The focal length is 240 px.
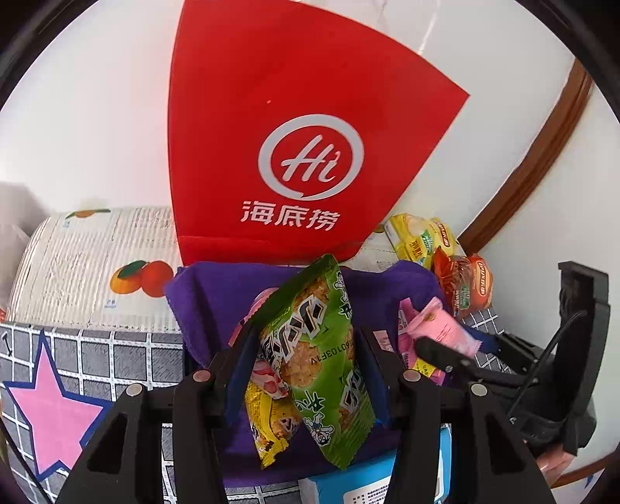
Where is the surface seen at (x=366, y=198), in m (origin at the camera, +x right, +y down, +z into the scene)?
(0.060, -0.069, 0.220)

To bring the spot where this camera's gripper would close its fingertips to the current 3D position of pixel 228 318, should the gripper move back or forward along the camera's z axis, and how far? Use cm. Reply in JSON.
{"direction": "forward", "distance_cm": 9.8}

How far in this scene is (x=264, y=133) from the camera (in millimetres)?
145

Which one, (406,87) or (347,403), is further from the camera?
(406,87)

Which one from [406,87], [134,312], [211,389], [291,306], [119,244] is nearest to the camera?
[211,389]

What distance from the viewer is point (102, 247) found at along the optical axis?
0.22 metres

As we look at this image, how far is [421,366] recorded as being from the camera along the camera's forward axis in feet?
0.75

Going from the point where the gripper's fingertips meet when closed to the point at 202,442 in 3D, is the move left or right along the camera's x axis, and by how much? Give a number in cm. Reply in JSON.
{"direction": "left", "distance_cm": 2.7}

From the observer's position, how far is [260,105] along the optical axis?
0.12 m

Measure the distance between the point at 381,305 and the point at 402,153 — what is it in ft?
0.64

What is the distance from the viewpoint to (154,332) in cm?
20.1

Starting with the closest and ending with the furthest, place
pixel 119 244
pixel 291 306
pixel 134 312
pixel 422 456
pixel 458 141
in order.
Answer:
1. pixel 422 456
2. pixel 291 306
3. pixel 134 312
4. pixel 119 244
5. pixel 458 141

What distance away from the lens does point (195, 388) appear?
0.07 m

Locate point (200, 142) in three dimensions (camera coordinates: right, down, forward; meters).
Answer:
(-0.074, -0.089, 0.139)

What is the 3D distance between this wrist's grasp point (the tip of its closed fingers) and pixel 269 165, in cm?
12.4

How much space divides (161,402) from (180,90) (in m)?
0.16

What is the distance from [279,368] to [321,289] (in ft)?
0.12

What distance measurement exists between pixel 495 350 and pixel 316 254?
0.737 ft

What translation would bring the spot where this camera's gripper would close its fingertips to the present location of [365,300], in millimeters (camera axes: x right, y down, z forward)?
(76, 5, 166)

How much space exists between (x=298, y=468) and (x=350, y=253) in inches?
10.04

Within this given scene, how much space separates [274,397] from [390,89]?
243mm

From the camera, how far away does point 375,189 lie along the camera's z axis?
8.31 inches

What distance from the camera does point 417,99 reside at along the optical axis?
13.1 centimetres

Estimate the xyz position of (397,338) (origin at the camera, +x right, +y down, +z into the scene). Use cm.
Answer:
(11.8, 8.9, 28.0)

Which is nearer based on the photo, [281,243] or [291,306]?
[291,306]

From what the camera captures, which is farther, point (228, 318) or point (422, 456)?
point (228, 318)

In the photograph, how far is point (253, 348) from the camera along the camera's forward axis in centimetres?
10.3
